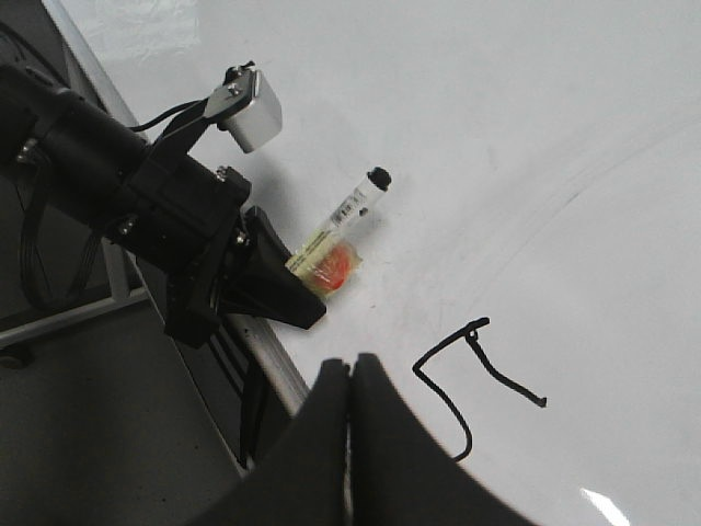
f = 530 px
Input: Figure out whether pixel [96, 467] or the marker located at [351, 213] is nearer the camera. Reply in plain English.
Output: Between the marker located at [351, 213] and pixel [96, 467], the one more in the foreground is the marker located at [351, 213].
Input: Work out how far pixel [70, 389] is from the marker located at [351, 213]. [metres] Reply in plain English.
Output: Taking depth into account, pixel [70, 389] and the marker located at [351, 213] are 1.218 m apart.
Input: Is the distance from the camera to pixel [587, 123] greater than the distance to pixel [70, 389]?
Output: No
Input: I'd like the distance from the camera to pixel [49, 376]. [metres] Reply in plain English.
Output: Pixel [49, 376] sits 1.317 m from the camera.
Input: Which one is closer up, pixel [554, 398] or pixel [115, 382]? Reply in plain English.
Output: Of pixel [115, 382] and pixel [554, 398], the one nearer the lens is pixel [554, 398].
Input: How far is pixel [406, 274] from where the picture was taken? [metres] Reply in plain English.
Output: From where the picture was taken, pixel [406, 274] is about 0.339 m away.
Input: Length of the straight line joining pixel [406, 274] and pixel [49, 376]? [metres] Reply in plain English.
Output: The distance separating pixel [406, 274] and pixel [49, 376] is roughly 1.282 m.
